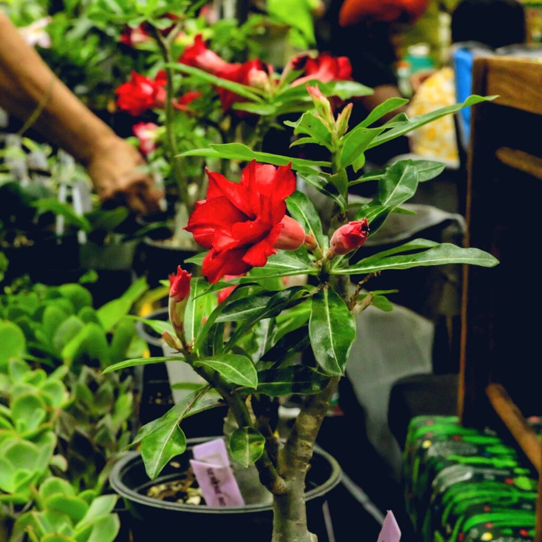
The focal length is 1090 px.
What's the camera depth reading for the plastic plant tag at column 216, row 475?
approximately 83.1 centimeters
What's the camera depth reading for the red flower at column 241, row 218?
approximately 66.4 centimeters
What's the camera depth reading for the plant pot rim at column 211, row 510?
approximately 80.0 centimeters
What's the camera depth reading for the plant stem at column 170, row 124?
approximately 111.1 centimeters
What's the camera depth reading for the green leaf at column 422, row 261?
approximately 68.7 centimeters
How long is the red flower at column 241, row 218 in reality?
approximately 7.7 centimeters
